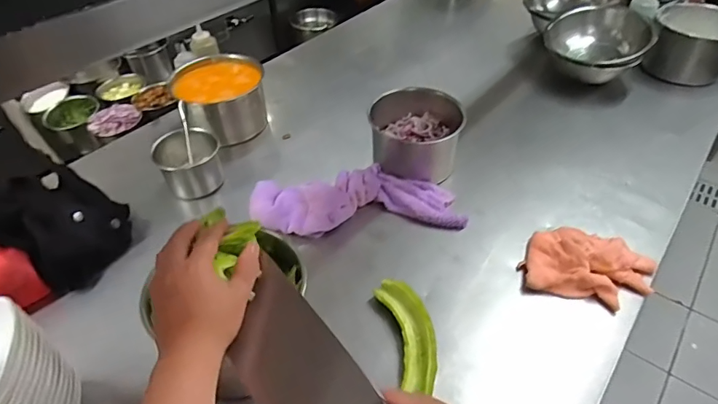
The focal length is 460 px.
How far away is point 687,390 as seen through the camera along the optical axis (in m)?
1.363

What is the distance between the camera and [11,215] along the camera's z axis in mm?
758

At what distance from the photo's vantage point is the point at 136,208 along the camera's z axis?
83.6cm

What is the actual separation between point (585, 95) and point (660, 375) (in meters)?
0.923

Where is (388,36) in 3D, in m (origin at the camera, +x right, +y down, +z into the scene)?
(0.100, -0.558, 1.543)

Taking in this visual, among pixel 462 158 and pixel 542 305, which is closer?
pixel 542 305

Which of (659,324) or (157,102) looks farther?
(659,324)

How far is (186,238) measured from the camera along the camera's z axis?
470mm

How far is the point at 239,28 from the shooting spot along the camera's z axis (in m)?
2.055

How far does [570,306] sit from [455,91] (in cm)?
77.5

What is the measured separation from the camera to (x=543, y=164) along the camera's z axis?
0.847m

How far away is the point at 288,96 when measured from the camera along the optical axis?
1.312m

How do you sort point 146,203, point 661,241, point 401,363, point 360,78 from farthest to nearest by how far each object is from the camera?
point 360,78, point 146,203, point 661,241, point 401,363

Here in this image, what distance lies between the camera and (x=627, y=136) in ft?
3.059

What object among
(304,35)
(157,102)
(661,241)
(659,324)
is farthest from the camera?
(304,35)

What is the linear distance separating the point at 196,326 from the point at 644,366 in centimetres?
151.3

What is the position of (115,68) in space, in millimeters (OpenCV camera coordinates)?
(-663, -364, 1242)

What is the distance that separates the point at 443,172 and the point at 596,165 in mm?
293

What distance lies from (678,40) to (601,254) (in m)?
0.718

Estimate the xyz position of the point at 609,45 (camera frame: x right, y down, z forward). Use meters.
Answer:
(0.606, -0.377, 1.101)

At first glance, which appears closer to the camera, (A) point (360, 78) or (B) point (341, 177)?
(B) point (341, 177)

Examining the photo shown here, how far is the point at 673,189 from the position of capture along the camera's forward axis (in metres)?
0.856

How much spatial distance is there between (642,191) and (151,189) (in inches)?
36.40
